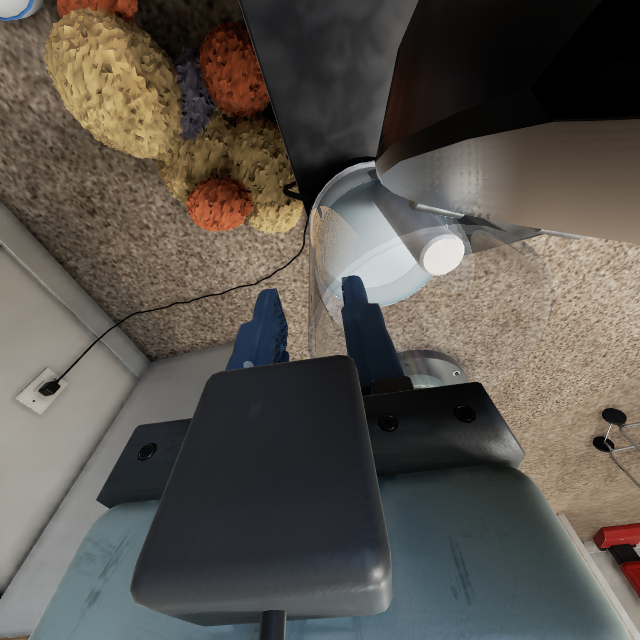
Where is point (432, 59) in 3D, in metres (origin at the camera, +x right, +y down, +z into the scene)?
(0.008, -0.019, 0.021)

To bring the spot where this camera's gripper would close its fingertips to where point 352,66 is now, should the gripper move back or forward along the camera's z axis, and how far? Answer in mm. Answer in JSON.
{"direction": "forward", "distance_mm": 41}

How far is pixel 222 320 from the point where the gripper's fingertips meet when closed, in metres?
0.88

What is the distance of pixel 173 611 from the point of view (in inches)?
1.34

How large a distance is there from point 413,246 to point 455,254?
0.68 inches

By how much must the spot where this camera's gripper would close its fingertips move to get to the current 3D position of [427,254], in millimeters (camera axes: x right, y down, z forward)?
(47, -17, -46)

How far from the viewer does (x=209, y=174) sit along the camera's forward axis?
1.911 feet

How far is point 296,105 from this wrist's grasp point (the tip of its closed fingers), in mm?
163

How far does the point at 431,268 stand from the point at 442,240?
12mm

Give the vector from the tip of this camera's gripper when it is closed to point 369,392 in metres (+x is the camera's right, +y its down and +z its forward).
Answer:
(0.020, 0.033, -0.068)

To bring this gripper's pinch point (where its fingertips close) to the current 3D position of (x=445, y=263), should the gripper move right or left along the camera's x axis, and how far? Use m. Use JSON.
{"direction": "right", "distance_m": 0.056}

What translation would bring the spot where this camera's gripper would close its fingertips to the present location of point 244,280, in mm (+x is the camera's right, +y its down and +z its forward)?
(-235, -116, 722)

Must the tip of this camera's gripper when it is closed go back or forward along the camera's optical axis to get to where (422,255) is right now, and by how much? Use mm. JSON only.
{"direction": "back", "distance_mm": 45}

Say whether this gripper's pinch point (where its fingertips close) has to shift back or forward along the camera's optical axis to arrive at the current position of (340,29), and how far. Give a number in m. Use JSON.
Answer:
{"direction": "forward", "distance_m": 0.030}

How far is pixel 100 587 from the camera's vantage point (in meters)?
0.05

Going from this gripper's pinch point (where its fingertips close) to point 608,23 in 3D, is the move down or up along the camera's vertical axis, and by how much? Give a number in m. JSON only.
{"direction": "up", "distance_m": 0.017}

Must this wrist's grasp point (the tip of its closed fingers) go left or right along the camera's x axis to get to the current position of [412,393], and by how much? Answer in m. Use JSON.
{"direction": "right", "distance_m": 0.028}

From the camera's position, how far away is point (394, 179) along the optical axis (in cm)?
3.8

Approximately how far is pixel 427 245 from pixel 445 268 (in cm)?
1.4

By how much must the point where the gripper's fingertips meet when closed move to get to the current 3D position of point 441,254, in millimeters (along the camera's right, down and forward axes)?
(53, -17, -46)
